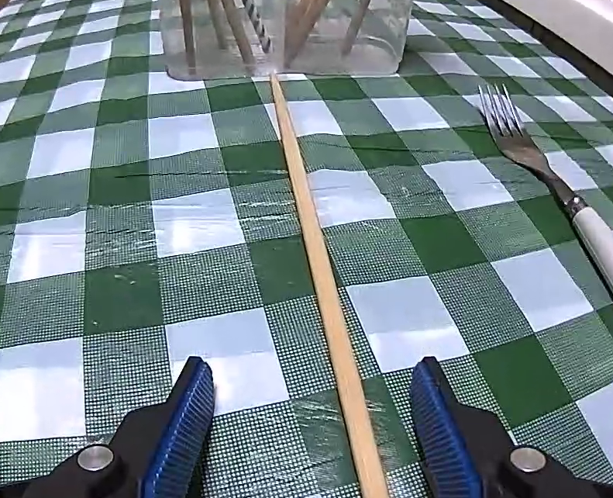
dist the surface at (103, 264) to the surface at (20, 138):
10.9cm.
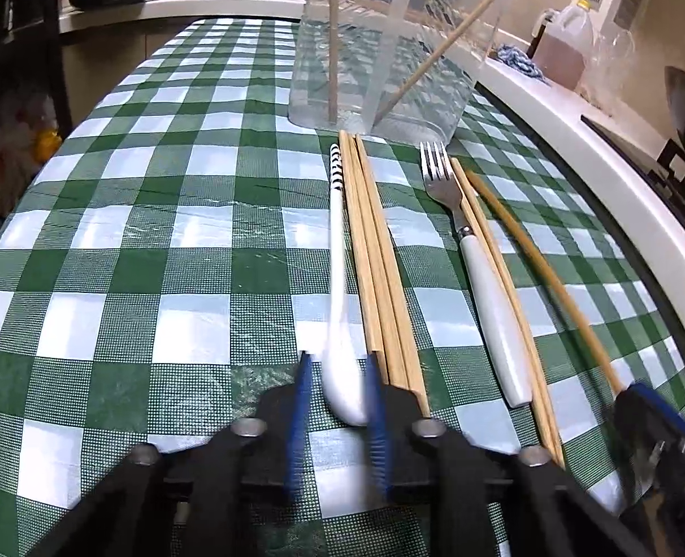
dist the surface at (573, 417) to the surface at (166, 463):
17.6cm.
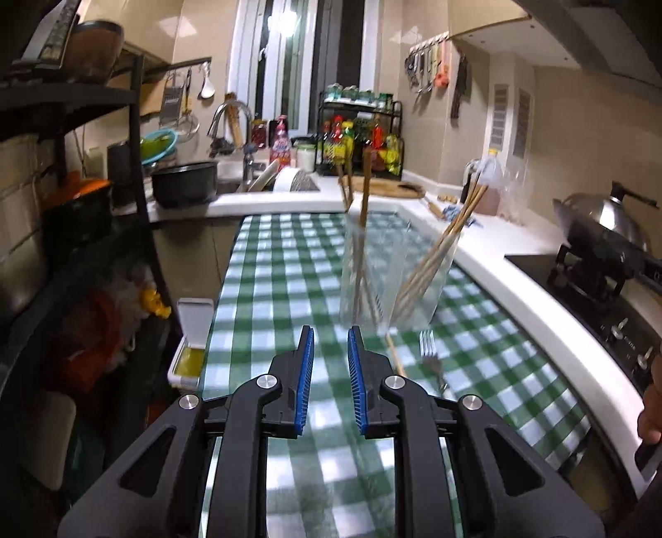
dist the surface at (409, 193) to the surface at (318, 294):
62.0cm.
